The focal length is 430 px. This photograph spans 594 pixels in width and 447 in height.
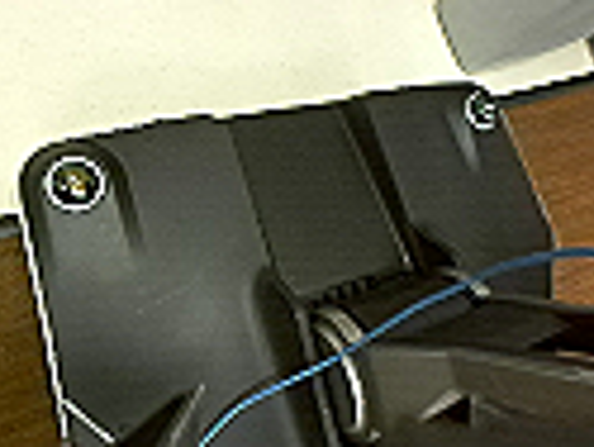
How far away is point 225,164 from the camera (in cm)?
46.8

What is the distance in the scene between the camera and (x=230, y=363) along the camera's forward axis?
0.414 meters

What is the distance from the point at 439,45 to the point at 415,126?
0.539m

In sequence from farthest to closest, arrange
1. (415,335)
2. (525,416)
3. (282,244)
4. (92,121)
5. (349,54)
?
(349,54), (92,121), (282,244), (415,335), (525,416)

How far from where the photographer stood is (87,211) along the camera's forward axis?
40.3 centimetres

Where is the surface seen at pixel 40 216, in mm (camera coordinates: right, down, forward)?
(-239, -7, 386)

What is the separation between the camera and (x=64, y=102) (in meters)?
0.662

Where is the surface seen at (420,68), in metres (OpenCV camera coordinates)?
(0.274, -0.345, 0.986)

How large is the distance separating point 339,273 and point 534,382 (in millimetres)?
264

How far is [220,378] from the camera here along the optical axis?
40.9 cm

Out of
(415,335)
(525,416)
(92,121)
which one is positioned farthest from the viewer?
(92,121)

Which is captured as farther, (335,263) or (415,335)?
(335,263)

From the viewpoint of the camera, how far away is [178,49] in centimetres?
75.3

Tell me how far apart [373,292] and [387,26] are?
73.4 cm

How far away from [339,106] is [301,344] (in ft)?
1.096

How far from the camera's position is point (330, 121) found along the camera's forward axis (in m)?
0.583

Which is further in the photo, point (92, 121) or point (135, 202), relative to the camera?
point (92, 121)

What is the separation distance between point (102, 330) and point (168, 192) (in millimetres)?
149

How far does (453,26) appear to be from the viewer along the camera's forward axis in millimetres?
940

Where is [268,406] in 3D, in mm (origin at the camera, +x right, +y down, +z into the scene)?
(-28, 175, 410)

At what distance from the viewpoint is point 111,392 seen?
38.1cm

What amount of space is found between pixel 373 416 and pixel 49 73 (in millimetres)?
675
